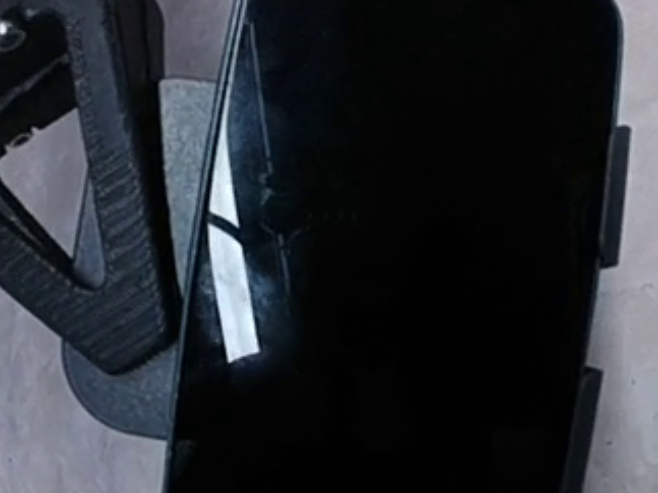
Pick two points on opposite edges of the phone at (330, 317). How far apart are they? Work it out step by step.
True size ≈ 6.9 cm
Endpoints: (186, 295), (584, 358)
Size in the image = √((584 − 186)² + (358 − 295)²) = 403 px
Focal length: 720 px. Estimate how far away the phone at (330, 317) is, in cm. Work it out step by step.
Depth = focal length × true size / size in the image = 720 × 6.9 / 403 = 12.3 cm
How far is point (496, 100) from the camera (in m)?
0.117
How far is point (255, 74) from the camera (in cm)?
11.6
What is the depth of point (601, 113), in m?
0.117
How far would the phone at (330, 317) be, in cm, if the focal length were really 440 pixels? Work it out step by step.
Depth = focal length × true size / size in the image = 440 × 6.9 / 403 = 7.5 cm
